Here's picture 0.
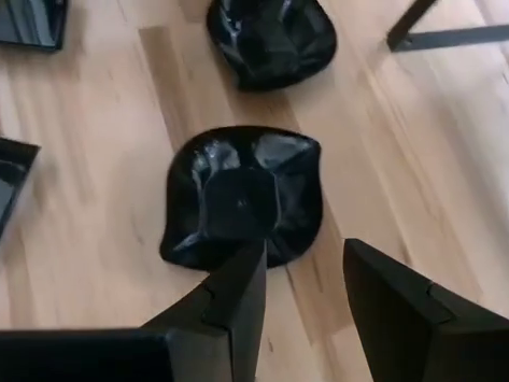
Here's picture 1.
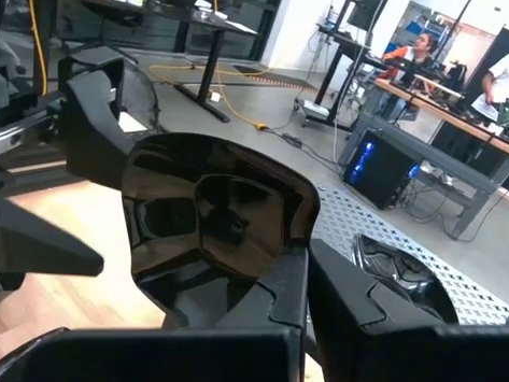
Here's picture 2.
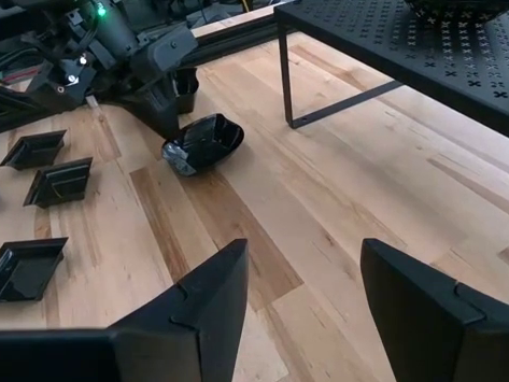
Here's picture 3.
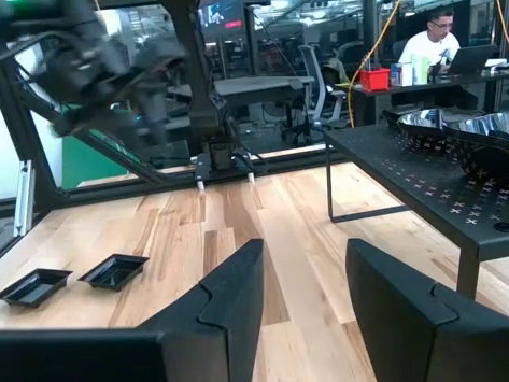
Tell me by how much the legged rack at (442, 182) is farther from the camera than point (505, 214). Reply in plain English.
The difference in camera distance, the legged rack at (442, 182) minus point (505, 214), is 61 millimetres.
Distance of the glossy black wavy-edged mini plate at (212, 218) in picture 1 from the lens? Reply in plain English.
The distance between the lens and the glossy black wavy-edged mini plate at (212, 218) in picture 1 is 125 millimetres.
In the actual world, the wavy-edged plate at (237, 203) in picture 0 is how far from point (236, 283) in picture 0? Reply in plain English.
A string stretched from the wavy-edged plate at (237, 203) in picture 0 to point (236, 283) in picture 0 would measure 123 millimetres.
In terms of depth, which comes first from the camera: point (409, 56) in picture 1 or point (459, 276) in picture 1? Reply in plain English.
Comparing point (409, 56) in picture 1 with point (459, 276) in picture 1, the nearer to the camera is point (459, 276) in picture 1.
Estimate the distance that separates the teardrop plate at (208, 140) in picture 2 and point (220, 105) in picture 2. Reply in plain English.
Measured point to point, the teardrop plate at (208, 140) in picture 2 and point (220, 105) in picture 2 are 129 millimetres apart.
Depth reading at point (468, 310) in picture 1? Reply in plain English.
Measured from the camera, point (468, 310) in picture 1 is 306 millimetres away.
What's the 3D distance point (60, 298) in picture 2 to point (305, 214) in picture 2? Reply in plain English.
The actual distance between point (60, 298) in picture 2 and point (305, 214) in picture 2 is close to 218 millimetres.
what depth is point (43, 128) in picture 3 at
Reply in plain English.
The camera depth at point (43, 128) in picture 3 is 725 millimetres.
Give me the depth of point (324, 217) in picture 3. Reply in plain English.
The range from the camera to point (324, 217) in picture 3 is 536 millimetres.
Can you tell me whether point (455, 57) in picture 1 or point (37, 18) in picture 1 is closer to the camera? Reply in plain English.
For point (455, 57) in picture 1 versus point (37, 18) in picture 1, closer to the camera is point (37, 18) in picture 1.
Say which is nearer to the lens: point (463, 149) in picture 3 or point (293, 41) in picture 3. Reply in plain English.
In the comparison between point (463, 149) in picture 3 and point (293, 41) in picture 3, the closer to the camera is point (463, 149) in picture 3.
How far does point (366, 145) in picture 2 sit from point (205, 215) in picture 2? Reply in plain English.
The real-world distance between point (205, 215) in picture 2 and point (366, 145) in picture 2 is approximately 188 millimetres.
